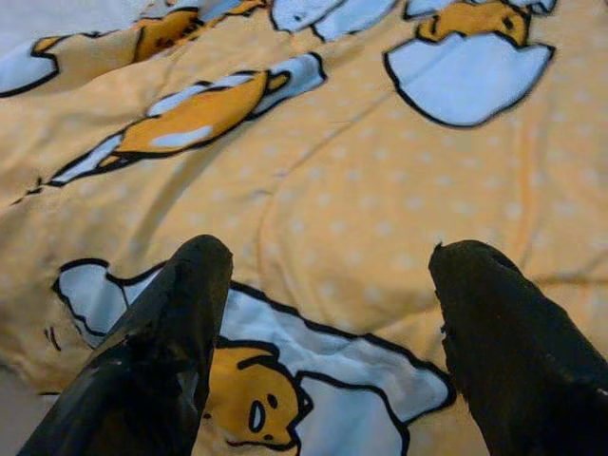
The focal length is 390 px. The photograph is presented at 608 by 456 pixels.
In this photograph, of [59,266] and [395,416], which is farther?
[59,266]

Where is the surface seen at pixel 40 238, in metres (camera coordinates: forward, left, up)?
(0.325, 0.225, -0.011)

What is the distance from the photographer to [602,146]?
24.6 cm

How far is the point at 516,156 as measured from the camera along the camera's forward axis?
0.840 feet

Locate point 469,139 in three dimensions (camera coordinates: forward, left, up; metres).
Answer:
(0.274, -0.119, 0.062)

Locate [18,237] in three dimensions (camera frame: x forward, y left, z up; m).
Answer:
(0.332, 0.249, -0.010)

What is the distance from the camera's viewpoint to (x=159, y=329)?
0.064 metres

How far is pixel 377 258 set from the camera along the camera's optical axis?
0.237m

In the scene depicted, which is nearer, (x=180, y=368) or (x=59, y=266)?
(x=180, y=368)

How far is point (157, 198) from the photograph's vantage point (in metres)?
0.299

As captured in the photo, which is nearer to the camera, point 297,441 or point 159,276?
point 159,276

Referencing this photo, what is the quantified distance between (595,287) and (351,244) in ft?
0.436

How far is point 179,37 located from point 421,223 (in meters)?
0.402

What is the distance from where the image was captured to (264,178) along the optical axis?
0.291 m

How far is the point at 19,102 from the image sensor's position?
1.287 feet

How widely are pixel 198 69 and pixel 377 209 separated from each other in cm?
27.6

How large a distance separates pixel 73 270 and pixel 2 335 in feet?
0.555

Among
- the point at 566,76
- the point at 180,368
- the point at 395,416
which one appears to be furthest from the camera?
the point at 566,76

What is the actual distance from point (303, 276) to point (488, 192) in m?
0.131

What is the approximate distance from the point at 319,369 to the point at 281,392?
0.038 m

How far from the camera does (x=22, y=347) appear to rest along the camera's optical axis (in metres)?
0.394

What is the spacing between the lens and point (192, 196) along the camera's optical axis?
29.5cm

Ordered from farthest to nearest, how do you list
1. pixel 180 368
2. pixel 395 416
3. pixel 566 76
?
1. pixel 566 76
2. pixel 395 416
3. pixel 180 368
